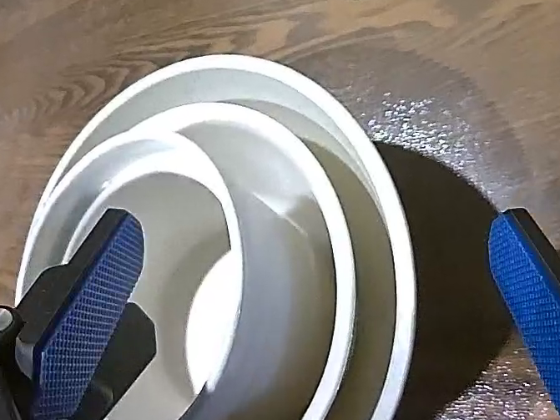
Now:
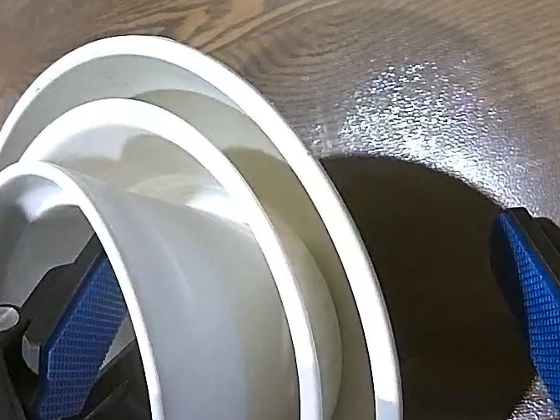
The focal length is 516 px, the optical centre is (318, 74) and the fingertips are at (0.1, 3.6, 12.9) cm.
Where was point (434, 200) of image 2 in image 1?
[436, 215]
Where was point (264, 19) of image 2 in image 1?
[287, 52]
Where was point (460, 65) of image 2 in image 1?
[462, 102]
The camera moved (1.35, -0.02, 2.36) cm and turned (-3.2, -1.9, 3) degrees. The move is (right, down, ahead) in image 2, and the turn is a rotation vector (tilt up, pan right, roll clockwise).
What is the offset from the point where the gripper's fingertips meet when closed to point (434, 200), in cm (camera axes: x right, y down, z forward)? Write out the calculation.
In image 1: (436, 215)
Lens distortion: too large to triangulate
Depth by eye ≈ 13.2 cm
Right of the camera ≈ 3.1 cm
Down from the camera ≈ 3.3 cm
Offset = (right, down, depth) - fingertips = (3.1, 3.3, 13.2) - (0.1, 3.6, 12.9) = (3.0, -0.3, 0.3) cm
Would closing now pinch that exact spot? maybe
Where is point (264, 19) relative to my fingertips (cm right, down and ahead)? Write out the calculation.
In image 1: (287, 52)
Lens distortion: small
Corrected for the turn = (287, 52) rotated by (3.2, 1.9, -3) degrees = (302, 24)
Shift in x = 302 - 264 = 38 px
Pixels from centre = 302 - 318 = -16 px
Depth = (focal length × move right - pixels from centre × move ahead) / shift = (516 × 1.35 - (-16) × 2.36) / 38 = (696.6 - (-37.76)) / 38 = 734.36 / 38 = 19.3 cm
Right of the camera = (x - centre x) × depth / focal length = (264 - 318) × 19.3 / 516 = -2.0 cm
Down from the camera = (y - centre y) × depth / focal length = (19 - 74) × 19.3 / 516 = -2.1 cm
Offset = (right, down, depth) - fingertips = (-2.0, -2.1, 19.3) - (0.1, 3.6, 12.9) = (-2.1, -5.7, 6.4) cm
Would closing now pinch that exact spot? no
